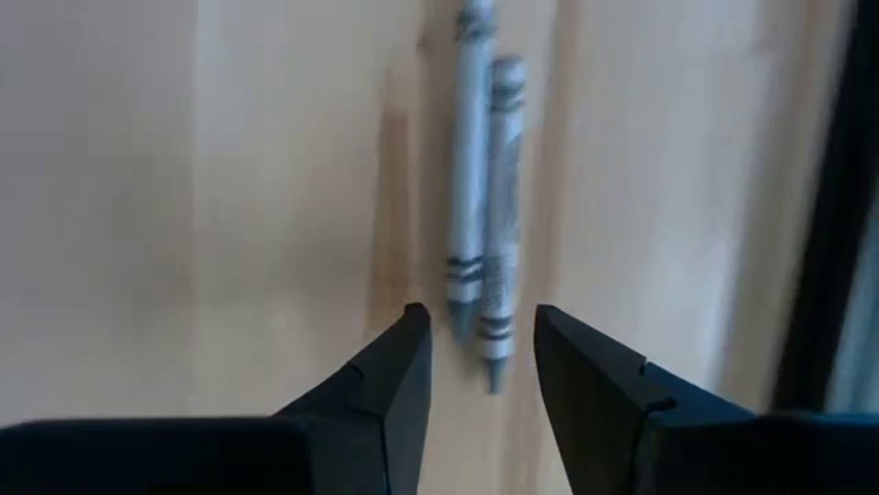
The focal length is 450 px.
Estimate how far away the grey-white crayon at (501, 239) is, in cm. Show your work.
True span ~ 9.3 cm
Endpoints: (494, 392), (510, 57)
Span in the image = sqrt((510 - 494)**2 + (392 - 57)**2) = 335 px
Distance from the camera = focal length * true span / span in the image = 450 * 9.3 / 335 = 12.5 cm
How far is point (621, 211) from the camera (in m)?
0.13
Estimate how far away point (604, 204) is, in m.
0.13
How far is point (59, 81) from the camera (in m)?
0.10
